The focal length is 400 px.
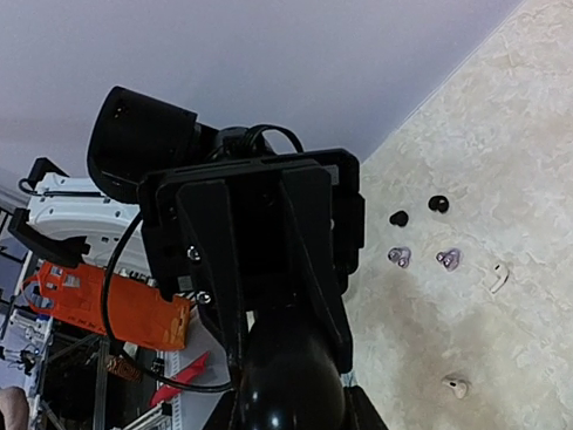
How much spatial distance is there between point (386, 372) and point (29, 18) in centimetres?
66.5

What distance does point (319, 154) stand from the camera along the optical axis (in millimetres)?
184

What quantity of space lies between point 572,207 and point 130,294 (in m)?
0.806

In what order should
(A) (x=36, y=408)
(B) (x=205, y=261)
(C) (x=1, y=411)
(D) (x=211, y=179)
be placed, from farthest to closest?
(A) (x=36, y=408), (C) (x=1, y=411), (D) (x=211, y=179), (B) (x=205, y=261)

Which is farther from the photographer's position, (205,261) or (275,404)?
(205,261)

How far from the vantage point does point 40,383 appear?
266.6 cm

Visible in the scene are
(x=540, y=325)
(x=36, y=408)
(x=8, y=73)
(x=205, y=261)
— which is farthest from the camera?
(x=36, y=408)

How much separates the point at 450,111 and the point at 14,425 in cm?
118.6

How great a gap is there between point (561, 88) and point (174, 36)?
0.511 m

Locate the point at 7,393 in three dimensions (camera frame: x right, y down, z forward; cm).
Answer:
(-75.8, 49.3, 83.3)

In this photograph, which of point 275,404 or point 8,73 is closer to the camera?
point 275,404

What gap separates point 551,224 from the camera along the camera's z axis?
0.356 metres

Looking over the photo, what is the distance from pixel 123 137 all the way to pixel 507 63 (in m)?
0.499

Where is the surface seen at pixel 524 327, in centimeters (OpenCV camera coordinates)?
(23.7, 11.4, 34.1)

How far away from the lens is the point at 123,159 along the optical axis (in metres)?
0.224

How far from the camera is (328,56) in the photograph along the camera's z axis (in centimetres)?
55.1

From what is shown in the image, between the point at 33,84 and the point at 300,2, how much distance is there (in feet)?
1.356

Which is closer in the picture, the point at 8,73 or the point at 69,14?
the point at 69,14

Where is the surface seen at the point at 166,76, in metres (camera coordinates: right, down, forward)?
(-0.173, -0.198, 0.535)

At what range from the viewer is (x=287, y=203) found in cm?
14.8

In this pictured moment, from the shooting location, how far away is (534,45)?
438 millimetres

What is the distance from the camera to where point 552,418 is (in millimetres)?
279

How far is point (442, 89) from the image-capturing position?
553 mm
